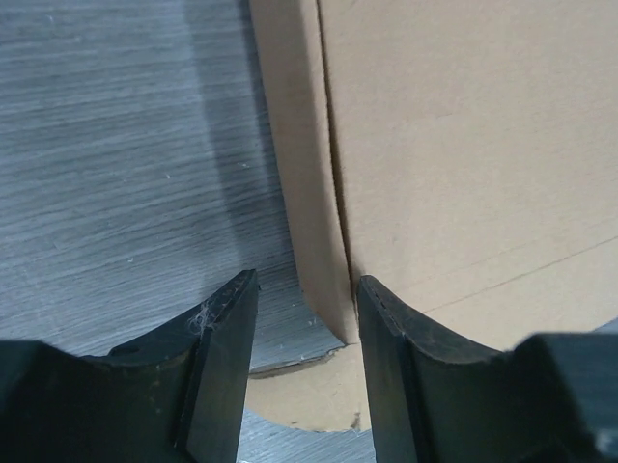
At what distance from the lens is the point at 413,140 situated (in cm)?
14.2

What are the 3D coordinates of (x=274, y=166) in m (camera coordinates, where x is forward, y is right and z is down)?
(0.188, -0.017, -0.033)

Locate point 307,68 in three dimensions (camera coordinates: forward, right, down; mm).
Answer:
(124, -1, -54)

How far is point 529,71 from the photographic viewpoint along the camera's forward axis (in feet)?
0.508

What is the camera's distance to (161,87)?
6.32 inches

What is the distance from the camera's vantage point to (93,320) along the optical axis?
0.570 ft

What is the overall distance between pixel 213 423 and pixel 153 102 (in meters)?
0.133

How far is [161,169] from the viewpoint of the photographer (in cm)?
16.9

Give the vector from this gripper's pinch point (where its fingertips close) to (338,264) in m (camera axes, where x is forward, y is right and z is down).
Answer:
(-0.004, 0.013, -0.005)

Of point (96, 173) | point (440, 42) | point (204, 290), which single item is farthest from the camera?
point (204, 290)

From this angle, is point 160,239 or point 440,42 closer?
point 440,42

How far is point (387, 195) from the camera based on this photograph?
0.143m

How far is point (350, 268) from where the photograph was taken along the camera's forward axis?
147 millimetres

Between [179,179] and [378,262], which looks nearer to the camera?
[378,262]

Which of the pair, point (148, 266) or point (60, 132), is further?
point (148, 266)

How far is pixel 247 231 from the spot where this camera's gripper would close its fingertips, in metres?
0.054

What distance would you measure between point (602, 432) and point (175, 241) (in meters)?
0.173

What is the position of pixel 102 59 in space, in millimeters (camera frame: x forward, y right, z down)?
(150, -83, -70)

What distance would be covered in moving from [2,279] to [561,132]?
25.1cm

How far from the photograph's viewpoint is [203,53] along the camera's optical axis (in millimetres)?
163

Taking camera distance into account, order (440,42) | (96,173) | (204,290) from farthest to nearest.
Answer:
(204,290) > (96,173) > (440,42)

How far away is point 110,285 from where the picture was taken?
173mm

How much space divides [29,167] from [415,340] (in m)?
0.159

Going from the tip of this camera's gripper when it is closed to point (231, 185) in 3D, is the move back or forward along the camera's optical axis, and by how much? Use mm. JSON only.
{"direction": "forward", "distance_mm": 33}

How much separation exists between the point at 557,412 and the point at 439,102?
129 mm

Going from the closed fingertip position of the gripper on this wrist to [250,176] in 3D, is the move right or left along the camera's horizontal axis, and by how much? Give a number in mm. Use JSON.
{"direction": "left", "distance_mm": 27}

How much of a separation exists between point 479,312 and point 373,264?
68 millimetres
